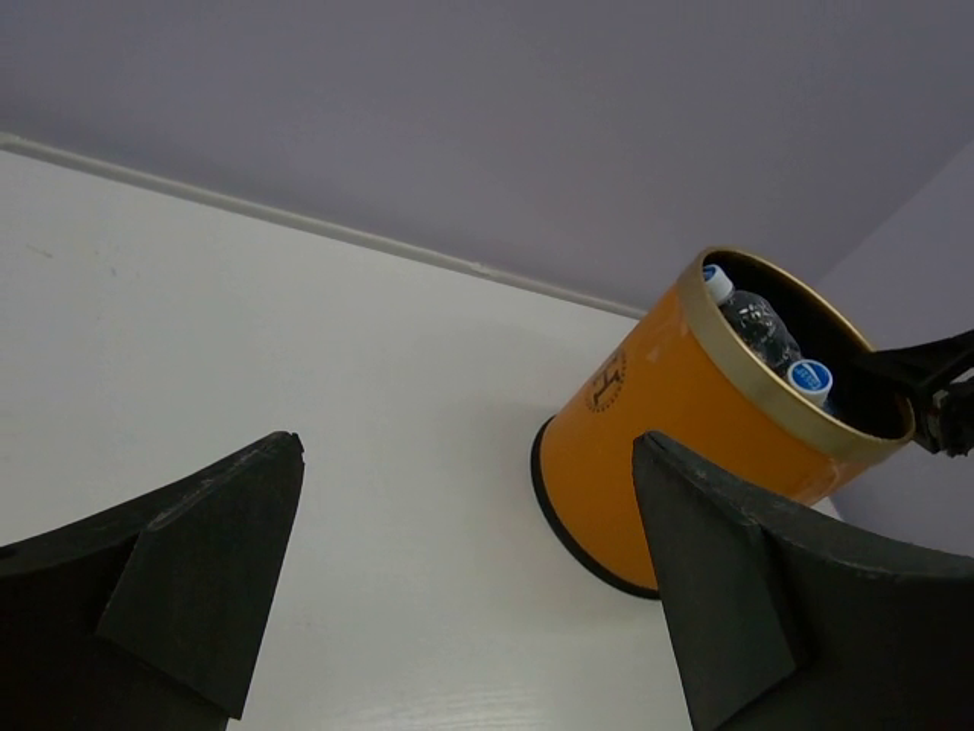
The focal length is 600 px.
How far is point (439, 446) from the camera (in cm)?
57.3
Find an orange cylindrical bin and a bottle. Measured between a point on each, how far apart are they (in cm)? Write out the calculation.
Orange cylindrical bin: pixel (685, 379), depth: about 44.7 cm
Bottle: pixel (749, 312), depth: about 47.5 cm
Offset across the image: about 8.1 cm
Depth offset = 47.5 - 44.7 = 2.8 cm
Straight-line distance = sqrt(offset across the image^2 + depth offset^2) = sqrt(8.1^2 + 2.8^2) = 8.6 cm
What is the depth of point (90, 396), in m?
0.449
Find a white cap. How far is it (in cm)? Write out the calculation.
Position in the image: (719, 282)
Edge pixels: (705, 265), (727, 298)
Size in the image = sqrt((727 - 705)^2 + (298 - 265)^2) = 40 px
Physical size: about 3.3 cm
Depth = focal length * physical size / size in the image = 600 * 3.3 / 40 = 49.5 cm
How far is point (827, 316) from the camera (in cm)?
55.6
